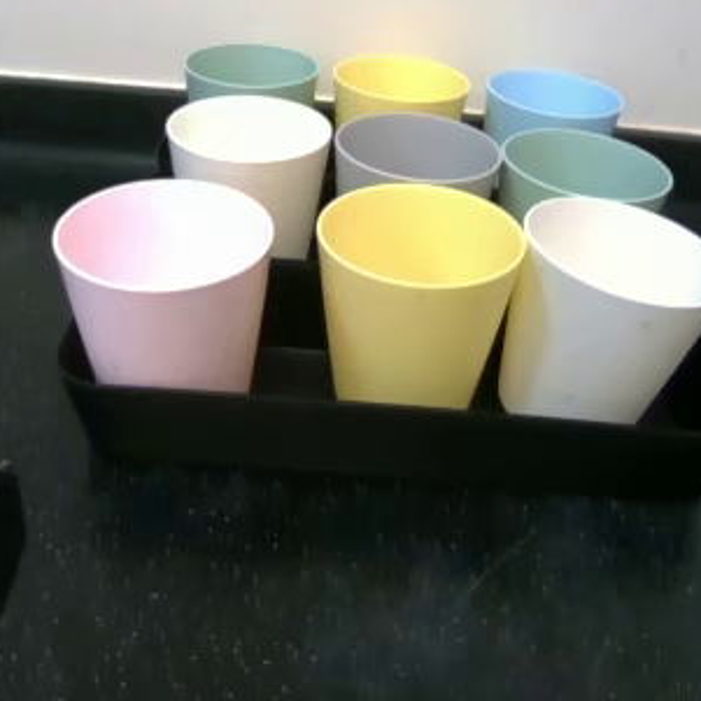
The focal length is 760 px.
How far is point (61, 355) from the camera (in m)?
0.28
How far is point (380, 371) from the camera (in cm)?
28.1
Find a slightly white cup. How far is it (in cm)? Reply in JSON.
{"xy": [597, 371], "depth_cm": 27.0}
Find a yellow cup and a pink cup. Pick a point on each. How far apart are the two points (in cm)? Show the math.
Yellow cup: at (420, 245), depth ≈ 31.6 cm
Pink cup: at (161, 243), depth ≈ 30.2 cm
Gap in the image plane ≈ 10.5 cm
Depth gap = 31.6 - 30.2 = 1.4 cm
Straight-line distance = √(gap in the image plane² + depth gap²) = √(10.5² + 1.4²) = 10.6 cm
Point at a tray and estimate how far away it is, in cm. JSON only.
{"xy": [280, 429], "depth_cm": 27.9}
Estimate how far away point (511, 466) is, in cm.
28.6
